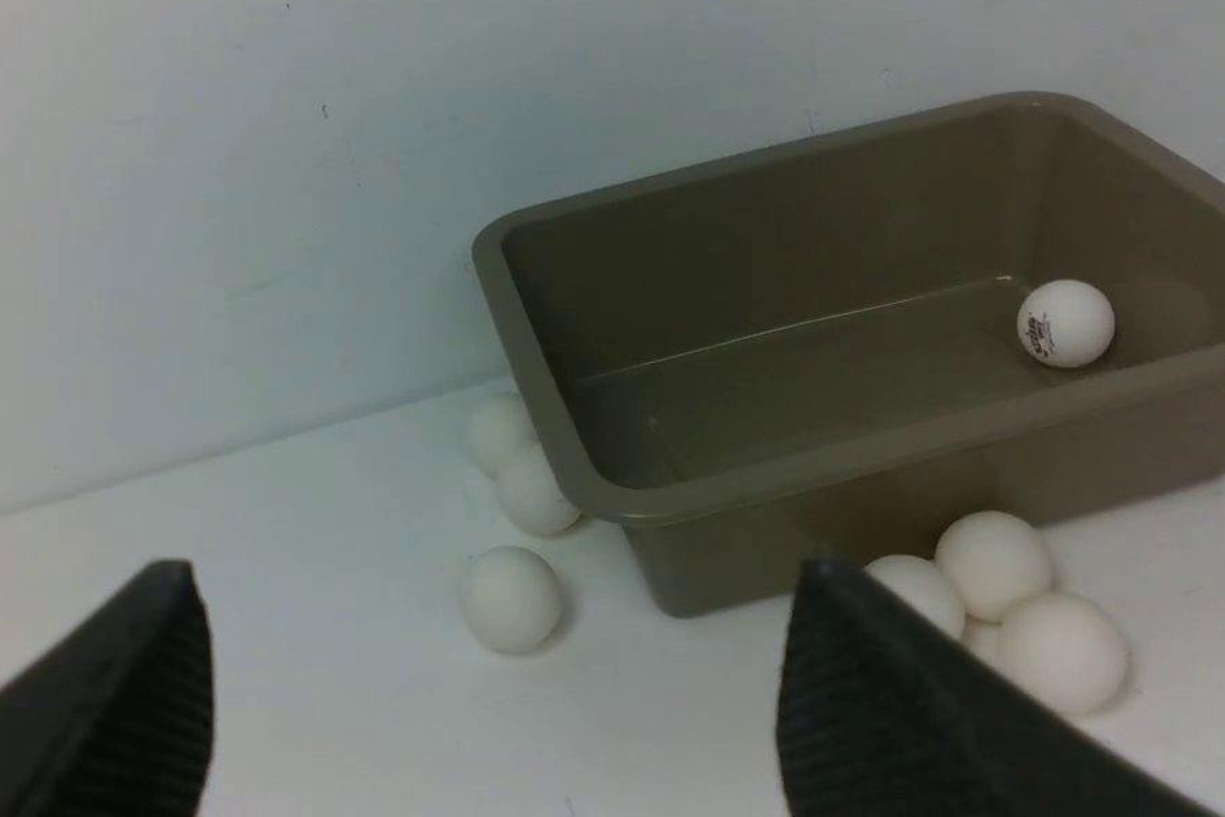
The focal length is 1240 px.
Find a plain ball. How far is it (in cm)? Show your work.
Pixel: (512, 594)
Edges: (513, 548), (513, 654)
Size in the image = 654 - 548 = 106 px
Actual size: about 4.3 cm
Distance = focal length * actual size / size in the image = 1240 * 4.3 / 106 = 50.3 cm
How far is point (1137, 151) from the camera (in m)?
0.569
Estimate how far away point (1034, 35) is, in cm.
63.7
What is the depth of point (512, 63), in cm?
57.6
